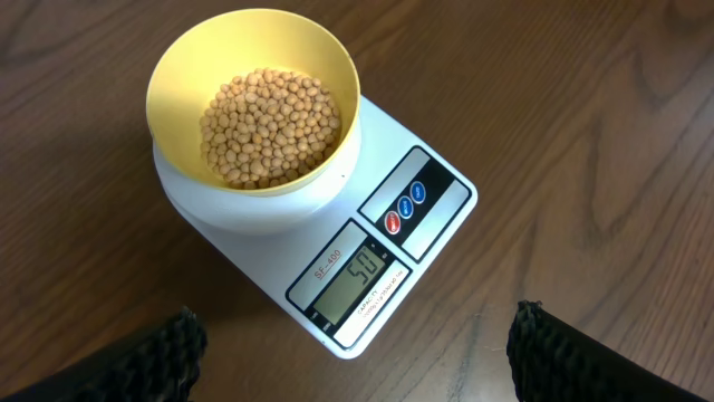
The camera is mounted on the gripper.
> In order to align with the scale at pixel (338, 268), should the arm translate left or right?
left
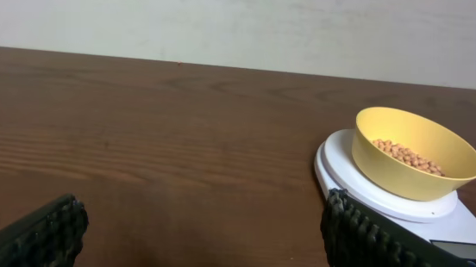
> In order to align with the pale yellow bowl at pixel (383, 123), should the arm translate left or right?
right
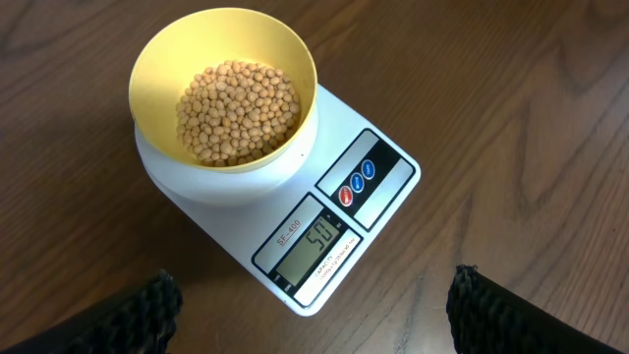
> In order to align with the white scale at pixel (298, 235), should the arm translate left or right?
left
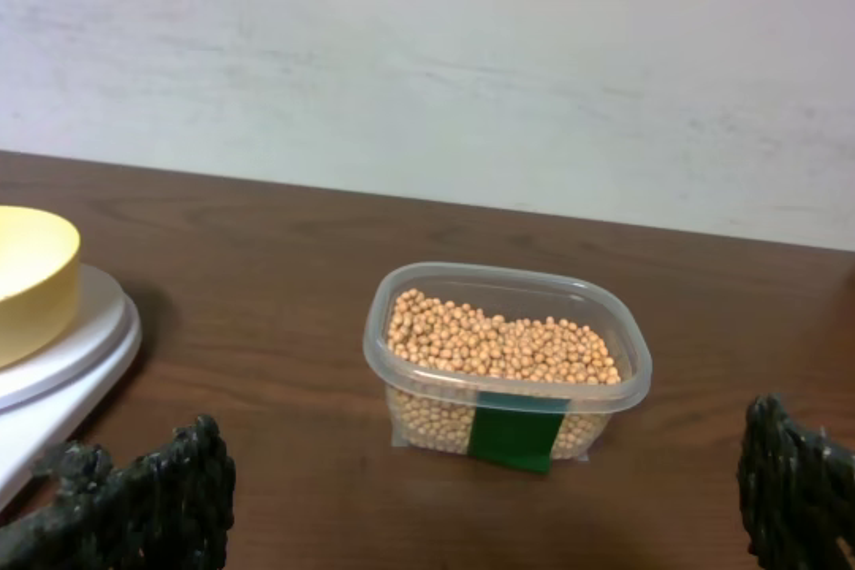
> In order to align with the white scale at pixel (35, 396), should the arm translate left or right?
left
